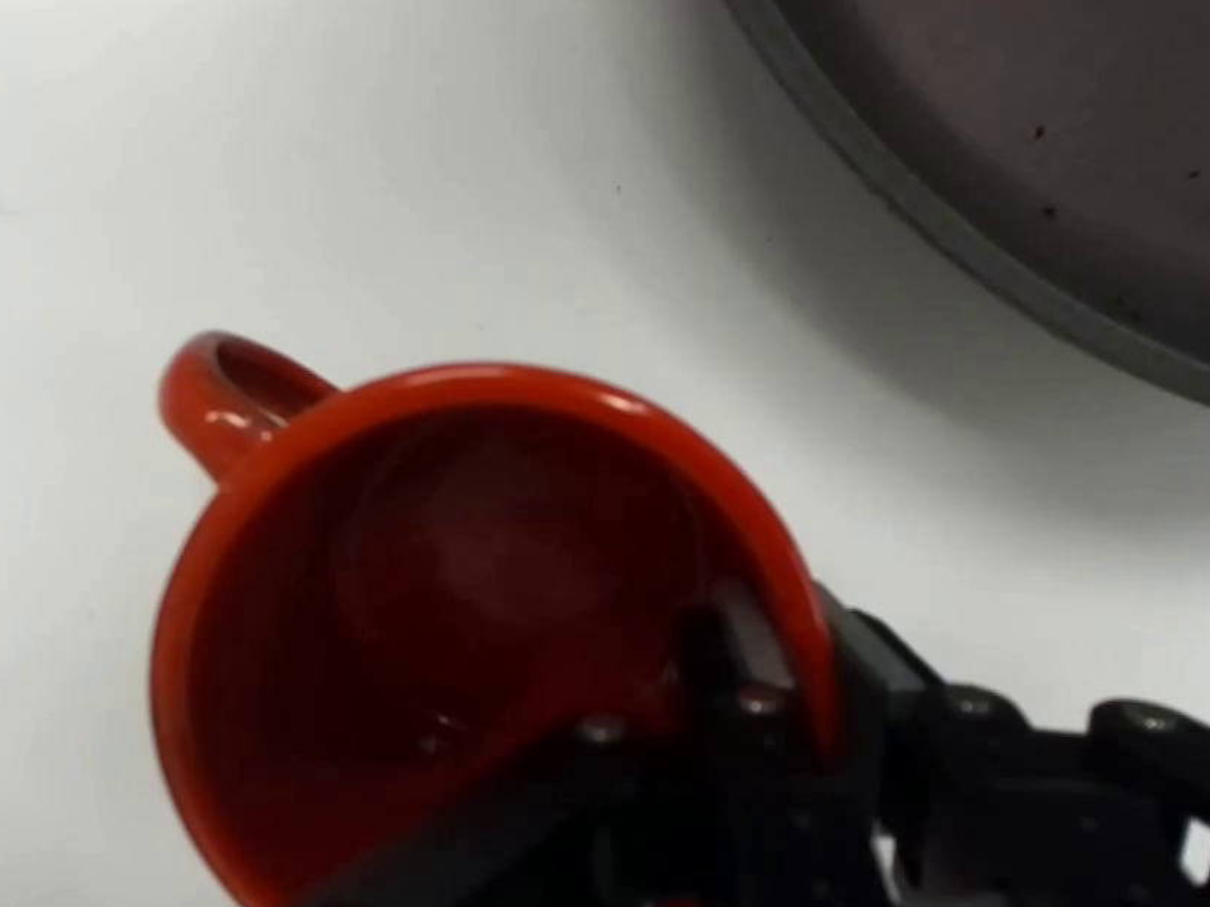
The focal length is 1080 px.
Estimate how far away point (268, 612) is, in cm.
17.2
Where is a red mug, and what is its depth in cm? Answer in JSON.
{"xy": [473, 522], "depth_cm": 19.5}
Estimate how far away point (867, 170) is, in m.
0.172
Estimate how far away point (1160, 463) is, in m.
0.233
